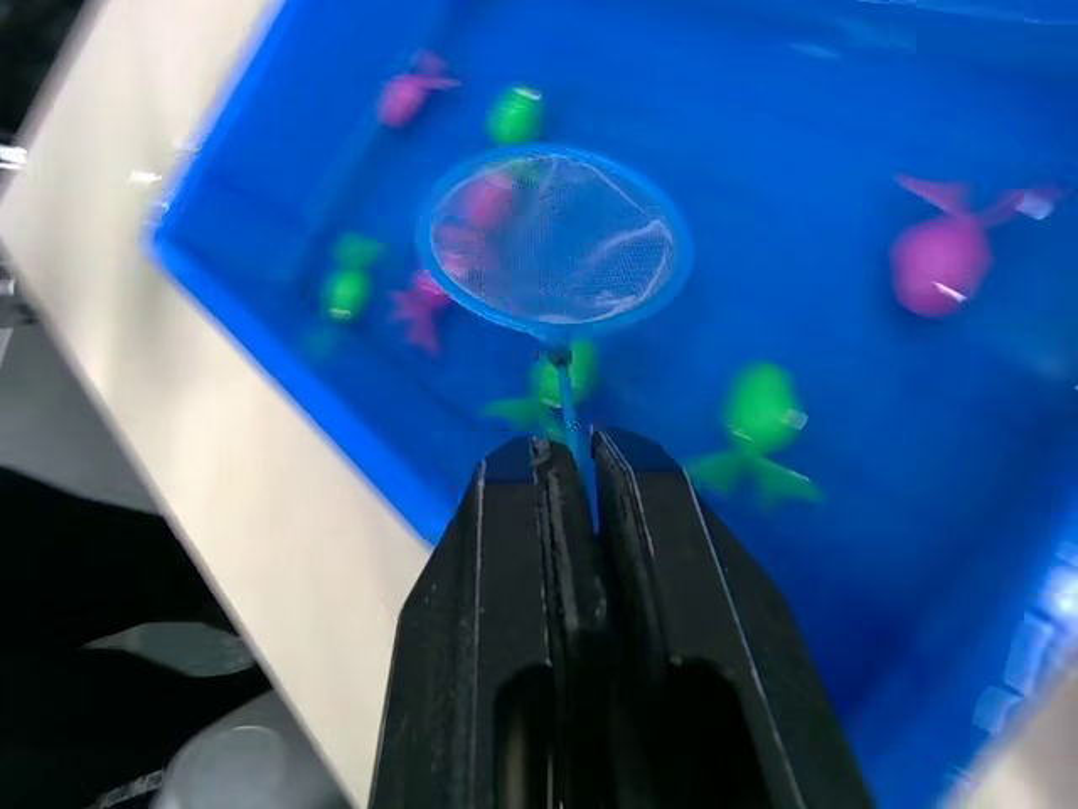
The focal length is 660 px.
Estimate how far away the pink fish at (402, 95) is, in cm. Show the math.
Real size ≈ 3.7 cm
Opposite edges: (377, 115), (443, 65)
Apparent size = √((443 - 377)² + (115 - 65)²) = 83 px
Depth = focal length × real size / apparent size = 660 × 3.7 / 83 = 29.4 cm
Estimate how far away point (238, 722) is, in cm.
39.2
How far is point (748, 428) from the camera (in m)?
0.181
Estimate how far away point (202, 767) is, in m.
0.361
